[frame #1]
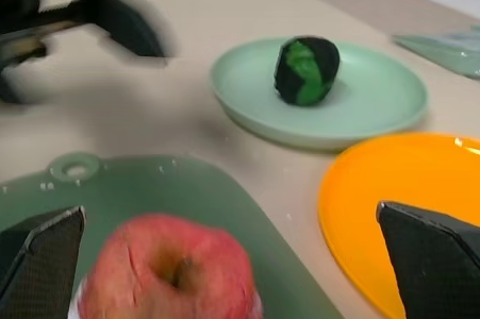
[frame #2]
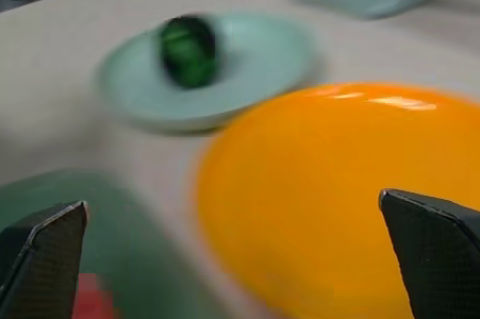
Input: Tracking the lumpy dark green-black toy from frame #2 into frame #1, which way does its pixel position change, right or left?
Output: Right
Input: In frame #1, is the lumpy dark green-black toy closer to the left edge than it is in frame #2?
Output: No
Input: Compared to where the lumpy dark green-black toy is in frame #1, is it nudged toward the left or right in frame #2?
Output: Left
